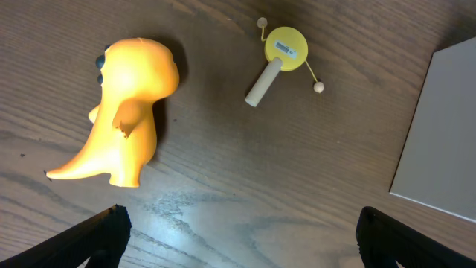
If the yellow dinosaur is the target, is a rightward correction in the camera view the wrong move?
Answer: yes
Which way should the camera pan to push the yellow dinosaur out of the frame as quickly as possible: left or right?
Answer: right
